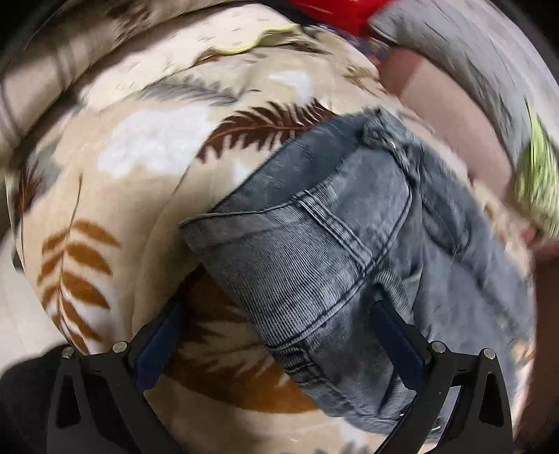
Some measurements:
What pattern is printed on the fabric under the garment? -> It has brown leaf shapes on a beige background.
What is the direct line distance between the point at (x=386, y=334) and the beige leaf-print blanket @ (x=147, y=147)? [millimetres] Leave out the unit. -> 212
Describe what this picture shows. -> A crumpled denim garment lies on printed fabric in front of black gripper fingers with blue bands, with some soft furnishings behind it.
what depth is the beige leaf-print blanket @ (x=147, y=147) at
[millimetres] Leave out the unit. -> 145
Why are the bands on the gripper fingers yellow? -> They aren't yellow; they're dark blue.
